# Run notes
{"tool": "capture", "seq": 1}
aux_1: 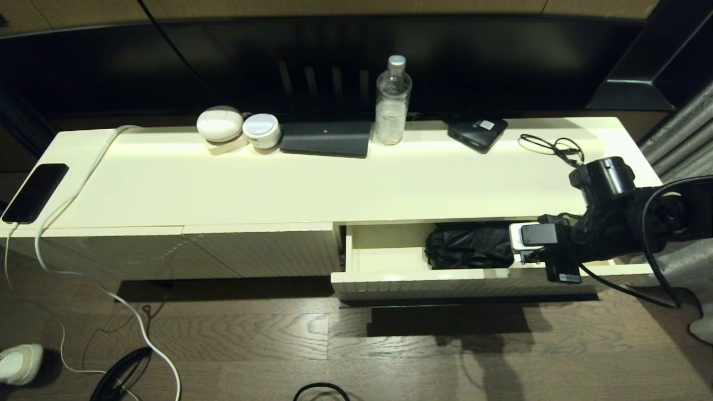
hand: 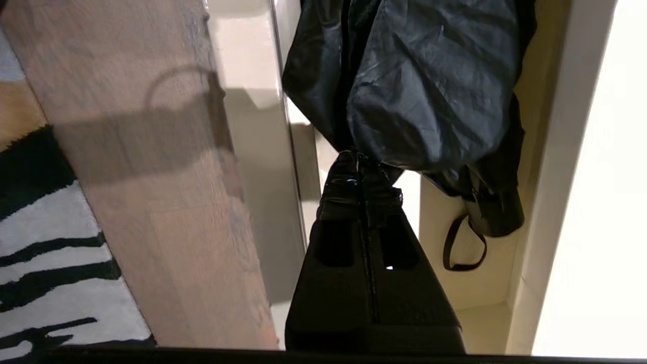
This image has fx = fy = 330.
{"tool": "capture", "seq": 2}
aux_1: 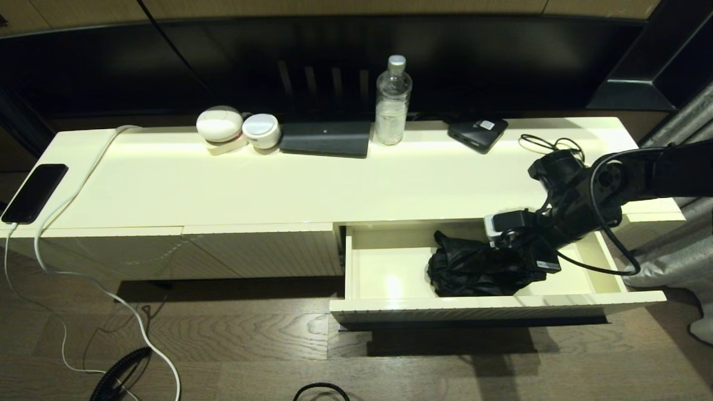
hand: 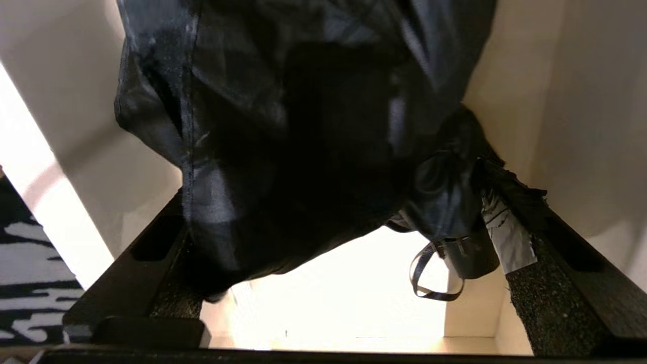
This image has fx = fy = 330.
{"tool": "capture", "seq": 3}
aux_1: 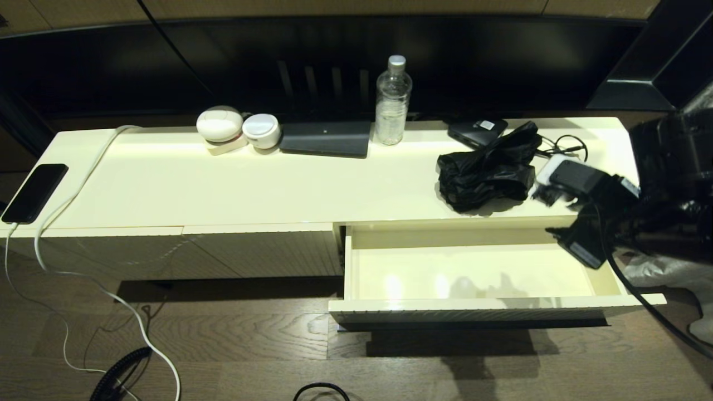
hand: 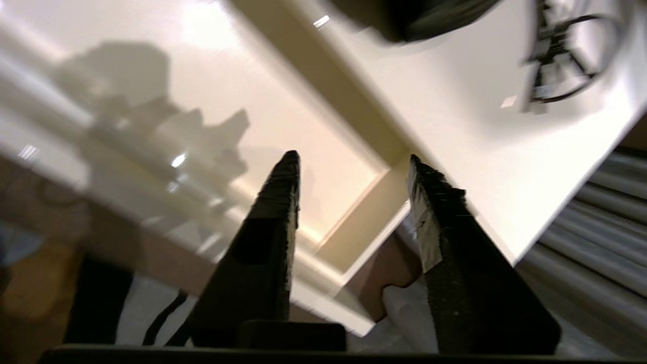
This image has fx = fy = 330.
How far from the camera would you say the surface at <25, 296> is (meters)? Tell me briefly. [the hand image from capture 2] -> Maybe 0.760 m.
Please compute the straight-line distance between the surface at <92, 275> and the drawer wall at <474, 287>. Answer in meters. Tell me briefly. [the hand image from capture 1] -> roughly 0.632 m
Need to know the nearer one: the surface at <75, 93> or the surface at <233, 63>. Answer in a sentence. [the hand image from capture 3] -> I'd say the surface at <75, 93>.
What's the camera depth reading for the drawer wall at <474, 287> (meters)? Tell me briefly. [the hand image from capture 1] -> Around 0.311 m.
